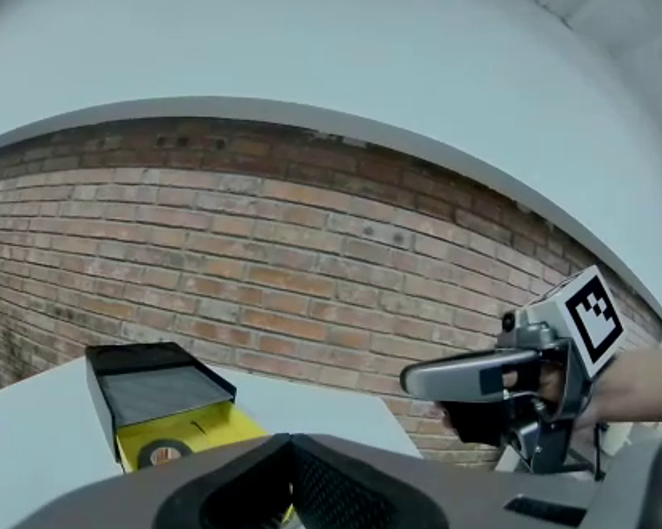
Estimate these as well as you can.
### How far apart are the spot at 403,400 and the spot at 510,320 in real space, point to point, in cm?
56.9 cm

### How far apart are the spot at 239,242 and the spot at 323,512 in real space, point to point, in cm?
62.8 cm

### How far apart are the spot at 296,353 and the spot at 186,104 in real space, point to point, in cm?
72.6 cm

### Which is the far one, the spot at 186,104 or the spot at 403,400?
the spot at 403,400

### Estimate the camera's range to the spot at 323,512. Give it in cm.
6.0 cm

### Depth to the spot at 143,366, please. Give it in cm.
32.0 cm

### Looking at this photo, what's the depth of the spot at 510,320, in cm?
20.5 cm

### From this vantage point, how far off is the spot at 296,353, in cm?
61.4 cm

